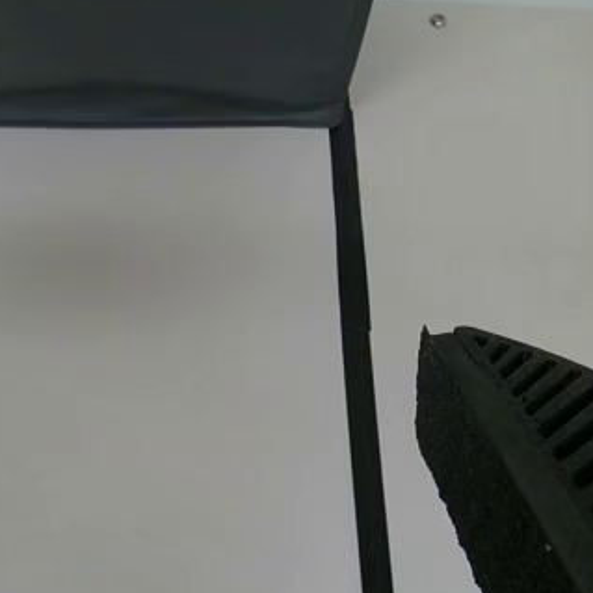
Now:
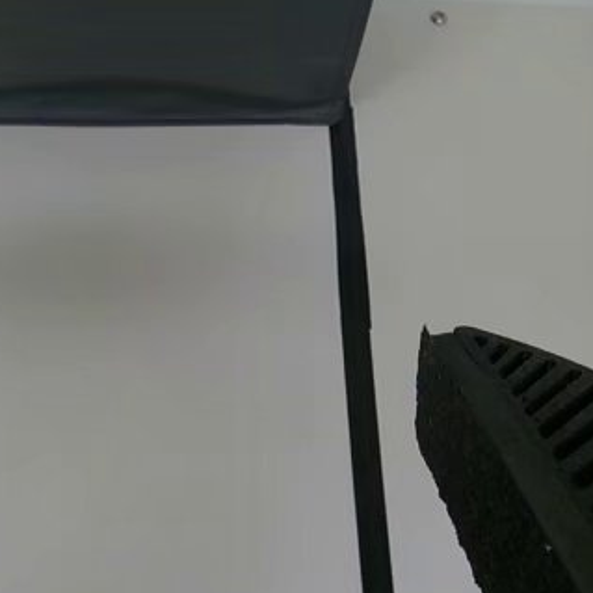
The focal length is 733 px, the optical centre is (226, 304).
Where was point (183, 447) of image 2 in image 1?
[182, 448]
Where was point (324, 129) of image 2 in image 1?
[324, 131]
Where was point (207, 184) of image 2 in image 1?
[206, 186]
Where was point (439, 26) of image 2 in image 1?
[438, 29]
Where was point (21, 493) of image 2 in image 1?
[21, 494]
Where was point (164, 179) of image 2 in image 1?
[164, 181]
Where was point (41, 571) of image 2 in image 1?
[41, 572]
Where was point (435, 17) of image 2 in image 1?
[435, 20]
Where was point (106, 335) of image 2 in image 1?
[106, 336]
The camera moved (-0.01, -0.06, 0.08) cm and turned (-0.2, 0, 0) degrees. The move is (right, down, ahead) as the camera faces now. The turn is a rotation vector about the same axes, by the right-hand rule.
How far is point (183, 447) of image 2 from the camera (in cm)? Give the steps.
In image 1: (182, 448)
Lens distortion: small
Without the rotation = (182, 448) rotated by (0.2, 0, 0) degrees = (182, 445)
Shift in y = 445 − 447 = -2 px, too small to triangulate
Depth ≈ 43.3 cm
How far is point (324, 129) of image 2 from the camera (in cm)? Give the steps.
In image 1: (324, 131)
Lens distortion: small
Without the rotation = (324, 131) rotated by (0.2, 0, 0) degrees = (324, 128)
Shift in y = 128 − 129 = -1 px, too small to triangulate
Depth ≈ 53.7 cm
